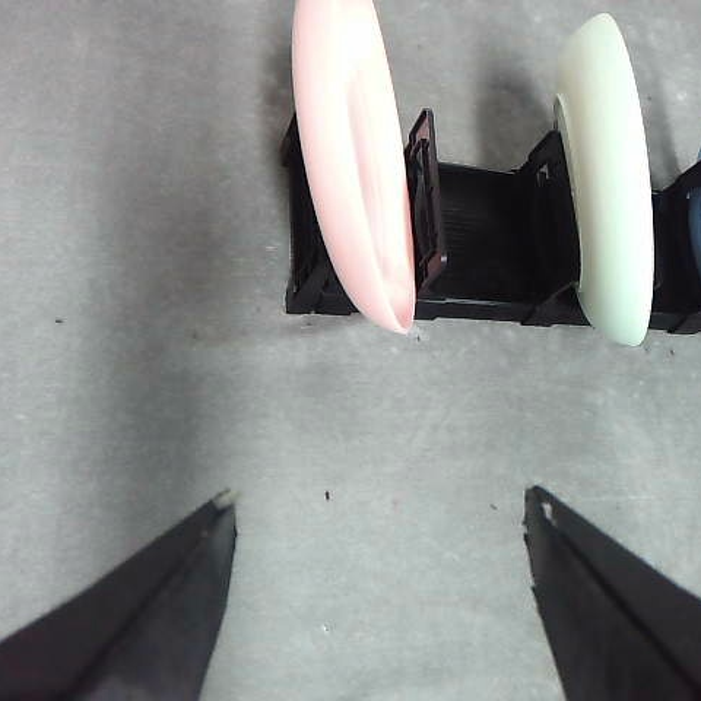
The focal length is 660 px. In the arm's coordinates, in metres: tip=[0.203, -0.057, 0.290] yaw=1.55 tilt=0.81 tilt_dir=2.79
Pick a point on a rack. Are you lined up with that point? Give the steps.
Rack: at (481, 250)
Going straight down, the gripper lands at: (222, 591)
Gap right in the picture ≈ 0.156 m
Gap up in the picture ≈ 0.226 m
Picture right, in the arm's axes = (cos(yaw), sin(yaw)) = (cos(1.55), sin(1.55)) = (0.021, 1.000)
Picture up, in the arm's axes = (-sin(yaw), cos(yaw)) = (-1.000, 0.021)
Move = gap right · picture right + gap up · picture up = 0.156 · (0.021, 1.000) + 0.226 · (-1.000, 0.021) = (-0.223, 0.161) m
Goal = tip + move = (0.203, -0.057) + (-0.223, 0.161) = (-0.020, 0.104) m
Distance to move = √((-0.223)² + 0.161²) = 0.275 m
Lined up (within 0.02 m)? 0.275 ≥ 0.02, so no
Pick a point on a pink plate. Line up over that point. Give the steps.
Pink plate: at (351, 152)
Going straight down, the gripper lands at: (222, 591)
Gap right in the picture ≈ 0.020 m
Gap up in the picture ≈ 0.165 m
Picture right, in the arm's axes = (cos(yaw), sin(yaw)) = (cos(1.55), sin(1.55)) = (0.021, 1.000)
Picture up, in the arm's axes = (-sin(yaw), cos(yaw)) = (-1.000, 0.021)
Move = gap right · picture right + gap up · picture up = 0.020 · (0.021, 1.000) + 0.165 · (-1.000, 0.021) = (-0.165, 0.023) m
Goal = tip + move = (0.203, -0.057) + (-0.165, 0.023) = (0.038, -0.034) m
Distance to move = √((-0.165)² + 0.023²) = 0.167 m
Lined up before moving (within 0.02 m)? 0.167 ≥ 0.02, so no
